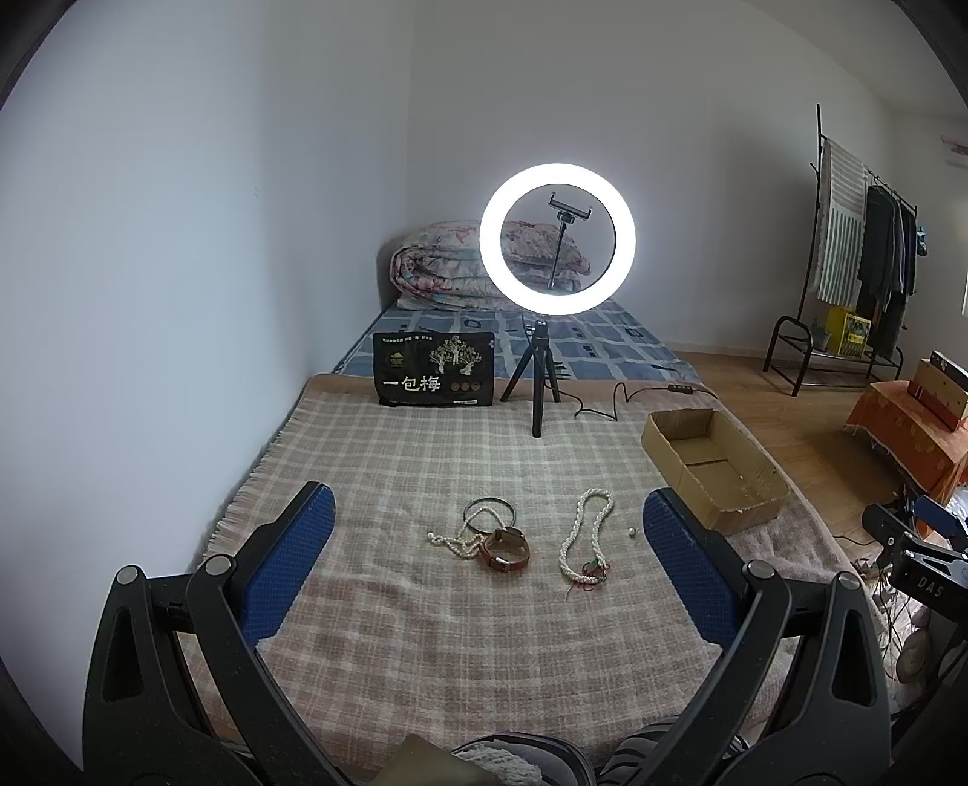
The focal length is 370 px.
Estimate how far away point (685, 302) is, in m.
1.89
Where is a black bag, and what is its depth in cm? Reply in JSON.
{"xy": [428, 367], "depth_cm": 71.8}
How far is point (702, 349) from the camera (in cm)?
202.2
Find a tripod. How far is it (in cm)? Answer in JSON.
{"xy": [539, 347], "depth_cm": 67.5}
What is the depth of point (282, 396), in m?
0.66
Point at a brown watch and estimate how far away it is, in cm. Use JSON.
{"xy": [506, 549], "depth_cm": 43.7}
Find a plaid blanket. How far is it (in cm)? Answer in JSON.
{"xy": [398, 636], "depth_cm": 31.9}
